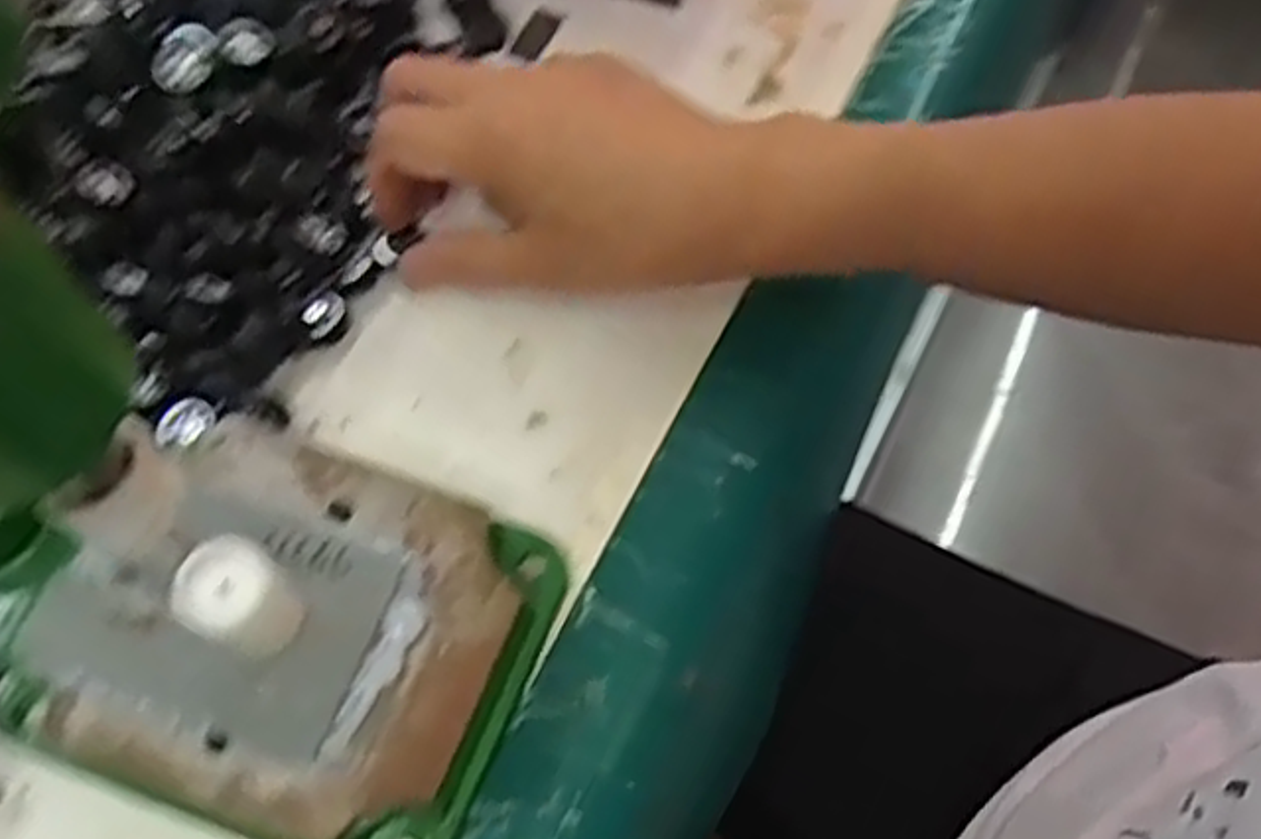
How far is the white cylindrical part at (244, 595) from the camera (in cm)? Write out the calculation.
Edges: (177, 564), (301, 627)
True size ≈ 3.8 cm
Size in pixels = sqrt((301 - 177)^2 + (627 - 564)^2) = 139 px
Focal length ≈ 1220 px
Distance from the camera = focal length * true size / size in pixels = 1220 * 3.8 / 139 = 33.4 cm
